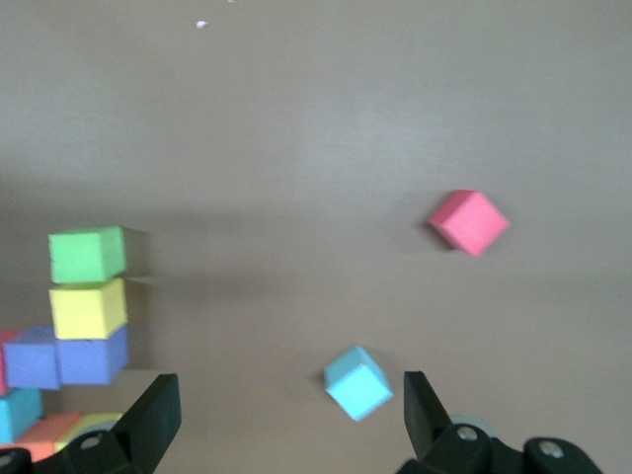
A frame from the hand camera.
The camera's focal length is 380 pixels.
* **gap fingertips the loose light blue block near (356, 384):** 36 cm
* **Image up/down needed from the tool axis for the loose red block near (469, 221):** up
* **axial distance tip to the loose red block near (469, 221):** 31 cm
* **lateral correction for the loose red block near (469, 221):** right
